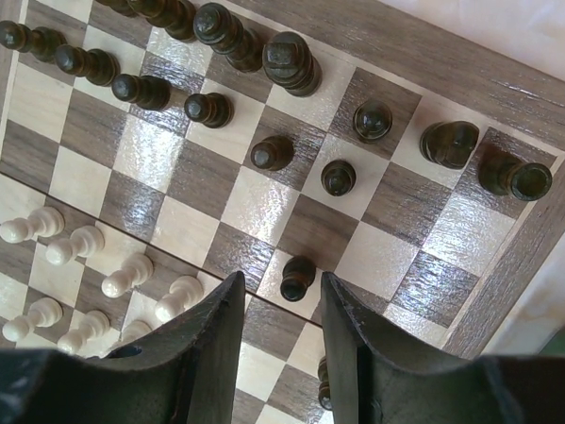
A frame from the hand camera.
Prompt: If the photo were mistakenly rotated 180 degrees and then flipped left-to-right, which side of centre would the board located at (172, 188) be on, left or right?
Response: left

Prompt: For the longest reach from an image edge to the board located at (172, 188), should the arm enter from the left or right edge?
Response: right

